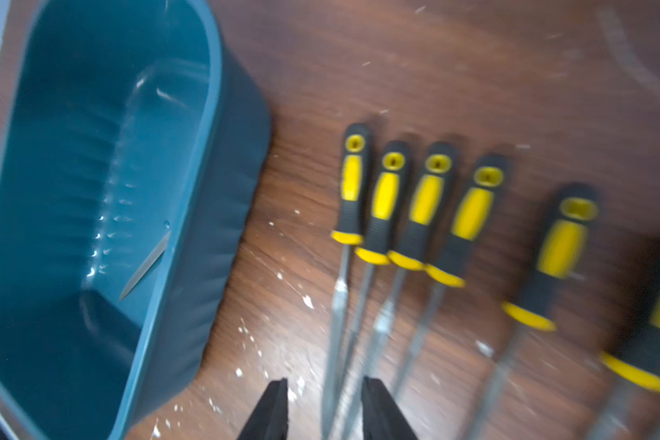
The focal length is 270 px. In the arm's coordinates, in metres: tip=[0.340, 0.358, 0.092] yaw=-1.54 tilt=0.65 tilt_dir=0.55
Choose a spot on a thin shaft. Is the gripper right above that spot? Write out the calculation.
Thin shaft: pixel (438, 290)
Where the gripper would land: (361, 346)
Offset right in the picture ≈ 0.043 m
Offset up in the picture ≈ 0.033 m
Picture right, in the arm's axes = (cos(yaw), sin(yaw)) = (cos(-1.54), sin(-1.54)) = (0.031, -1.000)
Picture up, in the arm's axes = (-sin(yaw), cos(yaw)) = (1.000, 0.031)
Move = offset right · picture right + offset up · picture up = 0.043 · (0.031, -1.000) + 0.033 · (1.000, 0.031) = (0.034, -0.042) m
Goal = tip + move = (0.340, 0.358) + (0.034, -0.042) = (0.374, 0.316) m
Length of the move = √(0.034² + (-0.042)²) = 0.054 m
Lined up (within 0.02 m)? 0.054 ≥ 0.02, so no
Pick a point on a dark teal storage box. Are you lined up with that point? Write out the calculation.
Dark teal storage box: pixel (133, 151)
Where the gripper would land: (361, 346)
Offset right in the picture ≈ -0.192 m
Offset up in the picture ≈ 0.136 m
Picture right, in the arm's axes = (cos(yaw), sin(yaw)) = (cos(-1.54), sin(-1.54)) = (0.031, -1.000)
Picture up, in the arm's axes = (-sin(yaw), cos(yaw)) = (1.000, 0.031)
Move = offset right · picture right + offset up · picture up = -0.192 · (0.031, -1.000) + 0.136 · (1.000, 0.031) = (0.130, 0.196) m
Goal = tip + move = (0.340, 0.358) + (0.130, 0.196) = (0.470, 0.554) m
Length of the move = √(0.130² + 0.196²) = 0.235 m
Lined up (within 0.02 m)? 0.235 ≥ 0.02, so no
